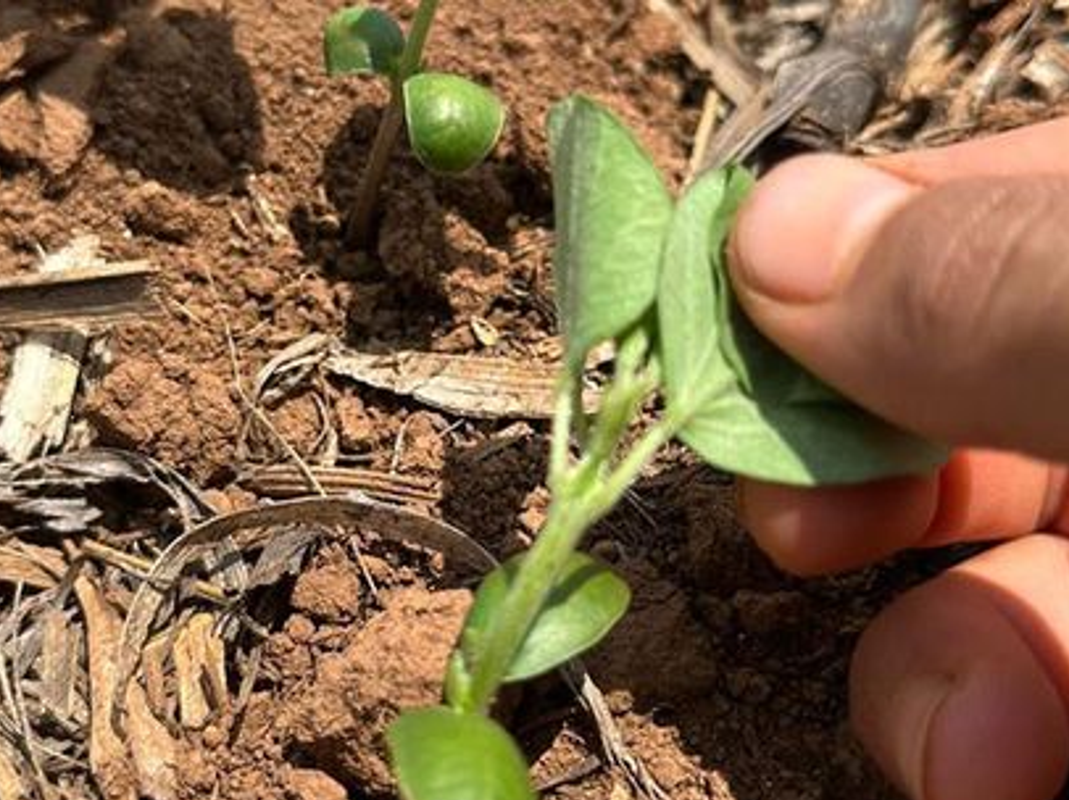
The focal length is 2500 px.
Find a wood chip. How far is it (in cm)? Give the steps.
Pixel: (456, 382)
Endpoints: (327, 364), (591, 401)
Apparent size = sqrt((591 - 327)**2 + (401 - 364)**2) = 267 px
Actual size ~ 3.0 cm
Depth = focal length * actual size / apparent size = 2500 * 3.0 / 267 = 28.1 cm
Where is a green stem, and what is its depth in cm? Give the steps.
Pixel: (567, 509)
Endpoints: (467, 711), (646, 343)
Apparent size = sqrt((646 - 467)**2 + (711 - 343)**2) = 409 px
Actual size ~ 3.6 cm
Depth = focal length * actual size / apparent size = 2500 * 3.6 / 409 = 22.0 cm
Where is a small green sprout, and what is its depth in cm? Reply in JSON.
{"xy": [593, 467], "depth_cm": 22.3}
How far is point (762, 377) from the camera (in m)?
0.23
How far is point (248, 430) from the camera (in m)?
0.27
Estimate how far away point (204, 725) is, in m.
0.26
